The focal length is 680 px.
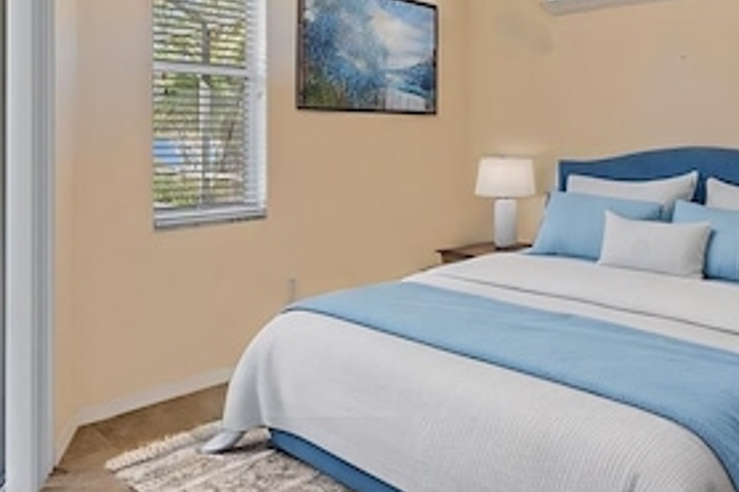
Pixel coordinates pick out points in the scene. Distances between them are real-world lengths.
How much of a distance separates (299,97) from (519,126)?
1.53 metres

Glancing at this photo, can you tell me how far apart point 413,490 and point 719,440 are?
91 centimetres

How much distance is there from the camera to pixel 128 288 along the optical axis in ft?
11.0

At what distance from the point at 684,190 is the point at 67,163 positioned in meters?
2.92

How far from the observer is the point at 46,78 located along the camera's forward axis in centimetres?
249

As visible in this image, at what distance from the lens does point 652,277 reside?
9.67 ft

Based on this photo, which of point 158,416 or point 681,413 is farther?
point 158,416

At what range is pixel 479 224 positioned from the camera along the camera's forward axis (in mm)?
4917

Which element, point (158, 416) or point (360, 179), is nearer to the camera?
point (158, 416)

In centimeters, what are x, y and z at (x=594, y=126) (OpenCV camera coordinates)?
(137, -74, 398)

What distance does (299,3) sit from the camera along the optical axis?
3.71 meters

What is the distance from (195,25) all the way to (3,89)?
3.92 feet

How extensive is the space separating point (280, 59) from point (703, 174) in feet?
7.71

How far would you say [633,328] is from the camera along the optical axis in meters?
2.34

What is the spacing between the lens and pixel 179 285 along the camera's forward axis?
11.6 feet

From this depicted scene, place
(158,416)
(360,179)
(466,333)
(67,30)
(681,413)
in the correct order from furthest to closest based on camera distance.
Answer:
(360,179), (158,416), (67,30), (466,333), (681,413)

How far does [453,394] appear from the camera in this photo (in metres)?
2.05

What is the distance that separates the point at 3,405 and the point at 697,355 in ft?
7.68

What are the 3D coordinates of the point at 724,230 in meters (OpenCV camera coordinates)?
(1.59, -0.08, 2.95)

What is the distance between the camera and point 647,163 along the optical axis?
368 centimetres

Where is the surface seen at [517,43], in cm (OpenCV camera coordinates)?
(100, -136, 434)

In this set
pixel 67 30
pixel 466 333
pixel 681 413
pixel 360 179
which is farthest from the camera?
pixel 360 179

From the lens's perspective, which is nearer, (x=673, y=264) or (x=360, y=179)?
(x=673, y=264)
